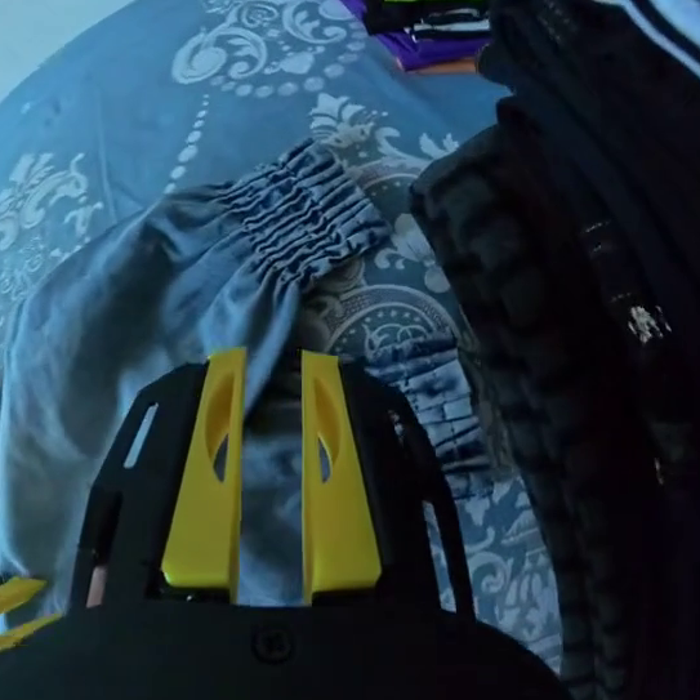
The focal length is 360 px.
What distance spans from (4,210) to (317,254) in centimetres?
47.1

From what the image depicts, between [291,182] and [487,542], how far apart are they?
10.87 inches

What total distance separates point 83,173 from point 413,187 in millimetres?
369

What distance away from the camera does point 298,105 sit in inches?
11.08

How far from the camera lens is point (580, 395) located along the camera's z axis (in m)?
0.149

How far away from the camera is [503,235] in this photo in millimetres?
161

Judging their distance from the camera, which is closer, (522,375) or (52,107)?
(522,375)

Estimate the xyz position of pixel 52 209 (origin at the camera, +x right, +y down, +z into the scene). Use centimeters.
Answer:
(-33.6, -17.1, 31.0)

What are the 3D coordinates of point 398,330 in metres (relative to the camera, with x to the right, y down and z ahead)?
(0.032, -0.013, 0.239)

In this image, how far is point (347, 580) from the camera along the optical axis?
0.059 metres

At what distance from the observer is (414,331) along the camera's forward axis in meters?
0.237

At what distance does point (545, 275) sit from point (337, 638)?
16.2 cm

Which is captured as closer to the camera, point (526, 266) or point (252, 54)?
point (526, 266)

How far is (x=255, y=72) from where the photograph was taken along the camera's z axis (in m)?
0.296

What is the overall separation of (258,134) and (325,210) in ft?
0.391

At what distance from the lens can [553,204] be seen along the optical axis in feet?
0.485

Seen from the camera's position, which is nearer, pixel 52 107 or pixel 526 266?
pixel 526 266

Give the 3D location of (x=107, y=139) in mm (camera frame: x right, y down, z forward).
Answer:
(-263, -247, 313)

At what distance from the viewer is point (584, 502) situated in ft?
0.485

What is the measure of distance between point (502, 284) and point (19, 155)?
2.053 feet

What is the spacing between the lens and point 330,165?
0.245 metres
